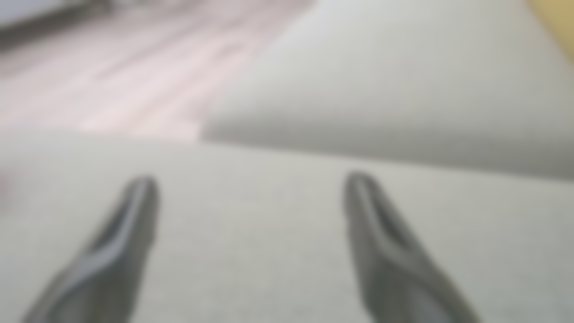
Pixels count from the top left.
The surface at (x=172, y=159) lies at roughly 18.3 inches from the camera.
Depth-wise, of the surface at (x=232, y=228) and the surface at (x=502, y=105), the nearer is the surface at (x=232, y=228).
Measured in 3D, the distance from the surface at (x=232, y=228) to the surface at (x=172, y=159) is 5.9 inches.
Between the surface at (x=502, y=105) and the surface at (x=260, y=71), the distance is 14.0 inches.
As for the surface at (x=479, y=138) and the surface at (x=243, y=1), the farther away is the surface at (x=243, y=1).
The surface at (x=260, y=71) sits 29.6 inches from the camera.
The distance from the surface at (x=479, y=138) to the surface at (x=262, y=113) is 11.0 inches.
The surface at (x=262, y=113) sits 25.8 inches from the camera.
